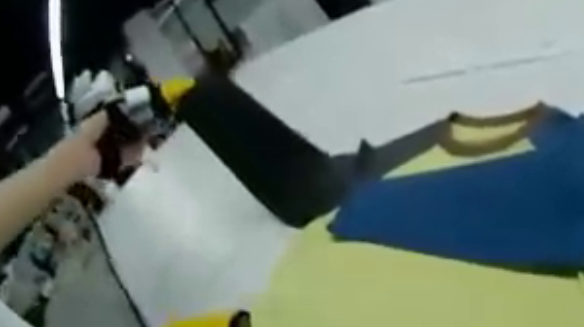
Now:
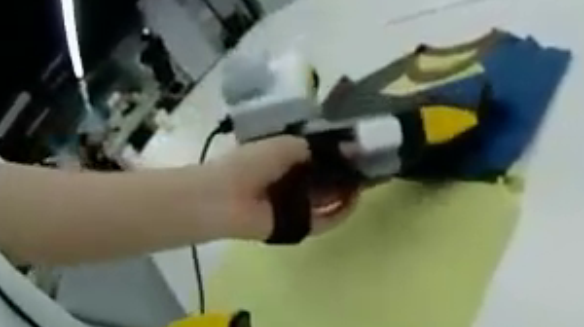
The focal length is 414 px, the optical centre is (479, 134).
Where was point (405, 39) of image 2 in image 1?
[432, 103]
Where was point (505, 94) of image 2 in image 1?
[567, 180]
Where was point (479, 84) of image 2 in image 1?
[533, 165]
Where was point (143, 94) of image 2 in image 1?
hidden
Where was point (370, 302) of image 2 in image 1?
out of view
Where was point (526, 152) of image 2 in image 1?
out of view
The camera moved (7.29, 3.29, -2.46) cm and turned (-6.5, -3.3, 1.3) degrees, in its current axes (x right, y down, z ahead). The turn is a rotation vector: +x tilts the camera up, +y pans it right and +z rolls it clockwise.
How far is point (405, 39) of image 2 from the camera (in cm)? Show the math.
Match in image 1: (432, 103)
Lens distortion: small
Corrected for the turn = (432, 103) rotated by (6.5, 3.3, -1.3) degrees = (454, 56)
Disparity in x = 454 − 405 = 49 px
Pixels from centre = 454 − 479 = -25 px
Depth = (focal length × move right − pixels from centre × move ahead) ÷ disparity = (414 × 7.29 − (-25) × (-2.46)) ÷ 49 = (3018.06 − 61.5) ÷ 49 = 2956.56 ÷ 49 = 60.3 cm
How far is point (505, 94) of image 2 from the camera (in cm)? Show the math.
Match in image 1: (567, 180)
Lens distortion: small
Corrected for the turn = (567, 180) rotated by (6.5, 3.3, -1.3) degrees = (592, 131)
Disparity in x = 592 − 505 = 87 px
Pixels from centre = 592 − 479 = 113 px
Depth = (focal length × move right − pixels from centre × move ahead) ÷ disparity = (414 × 7.29 − 113 × (-2.46)) ÷ 87 = (3018.06 − (-277.98)) ÷ 87 = 3296.04 ÷ 87 = 37.9 cm
